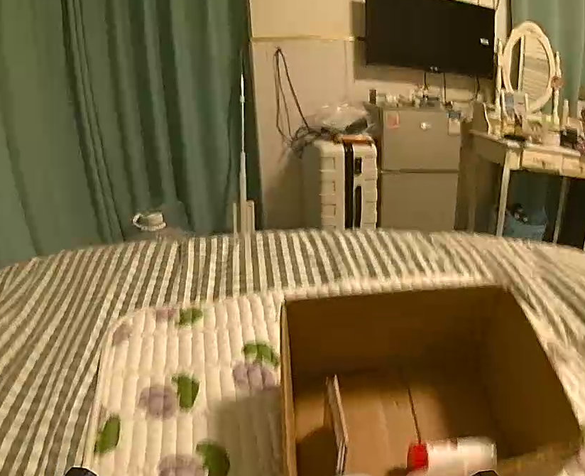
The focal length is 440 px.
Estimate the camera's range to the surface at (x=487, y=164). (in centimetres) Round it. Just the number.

215

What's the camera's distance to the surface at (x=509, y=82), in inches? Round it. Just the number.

84

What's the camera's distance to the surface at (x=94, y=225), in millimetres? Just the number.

2212

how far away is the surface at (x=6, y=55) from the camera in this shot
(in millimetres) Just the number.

1310

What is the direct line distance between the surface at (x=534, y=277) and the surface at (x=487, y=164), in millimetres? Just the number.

1727

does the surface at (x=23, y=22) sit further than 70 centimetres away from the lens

yes

